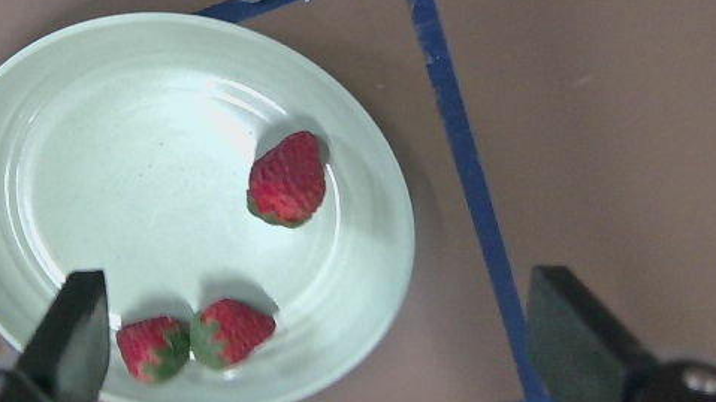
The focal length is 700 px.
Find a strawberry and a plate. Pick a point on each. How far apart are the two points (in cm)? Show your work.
Strawberry: at (286, 183), depth ≈ 26.6 cm
Plate: at (102, 151), depth ≈ 29.6 cm
Gap across the image ≈ 7.8 cm
Depth gap = 29.6 - 26.6 = 3.0 cm
Distance = √(gap across the image² + depth gap²) = √(7.8² + 3.0²) = 8.4 cm
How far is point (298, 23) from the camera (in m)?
0.27
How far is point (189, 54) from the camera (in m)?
0.27
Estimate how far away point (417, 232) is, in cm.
30.5
